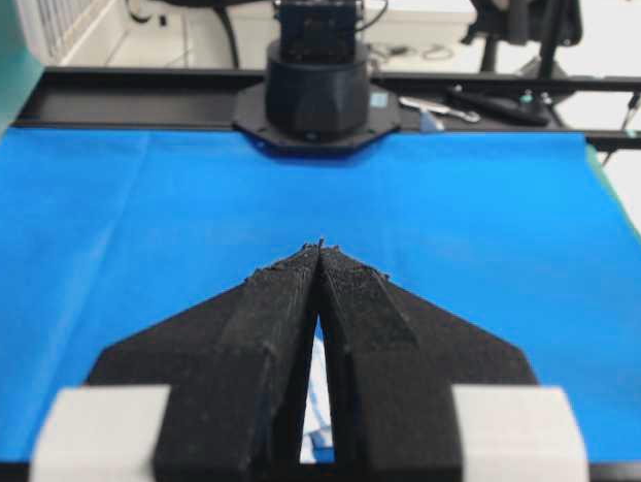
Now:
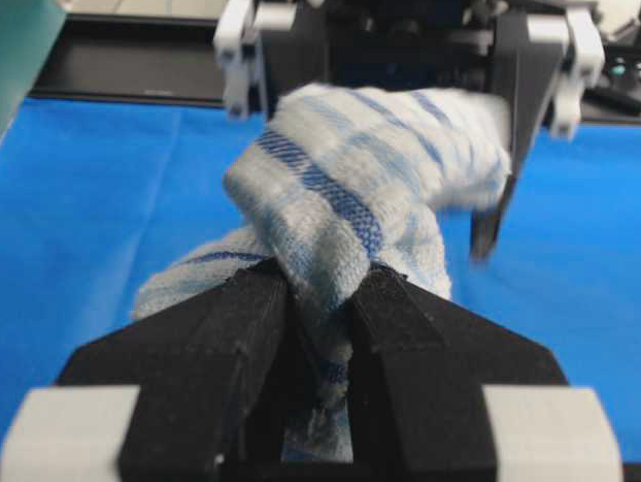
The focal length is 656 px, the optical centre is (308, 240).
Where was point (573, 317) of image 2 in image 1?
[491, 269]
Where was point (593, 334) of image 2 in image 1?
[508, 280]
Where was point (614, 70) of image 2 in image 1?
[523, 98]
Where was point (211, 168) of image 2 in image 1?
[177, 175]
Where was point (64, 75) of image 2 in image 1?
[42, 113]
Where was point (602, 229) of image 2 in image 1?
[514, 208]
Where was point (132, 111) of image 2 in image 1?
[105, 136]
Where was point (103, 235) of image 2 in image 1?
[82, 226]
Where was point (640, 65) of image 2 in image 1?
[544, 94]
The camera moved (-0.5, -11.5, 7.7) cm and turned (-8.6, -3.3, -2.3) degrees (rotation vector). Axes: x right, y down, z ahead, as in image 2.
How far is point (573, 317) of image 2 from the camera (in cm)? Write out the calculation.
Match in image 1: (491, 269)
Lens distortion: small
With the camera's turn undone = (491, 269) rotated by (8.6, 3.3, 2.3) degrees = (534, 178)
Parallax in y = 178 - 317 = -139 px
Pixels from centre = 178 - 240 = -62 px
Depth = (focal length * move down - pixels from centre * move ahead) / parallax = (656 * (-11.5) - (-62) * 7.7) / (-139) = (-7544 - (-477.4)) / (-139) = -7066.6 / (-139) = 50.8 cm
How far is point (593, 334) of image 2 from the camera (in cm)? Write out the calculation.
Match in image 1: (508, 280)
Lens distortion: small
With the camera's turn undone = (508, 280) rotated by (8.6, 3.3, 2.3) degrees = (551, 190)
Parallax in y = 190 - 334 = -144 px
Pixels from centre = 190 - 240 = -50 px
Depth = (focal length * move down - pixels from centre * move ahead) / parallax = (656 * (-11.5) - (-50) * 7.7) / (-144) = (-7544 - (-385)) / (-144) = -7159 / (-144) = 49.7 cm
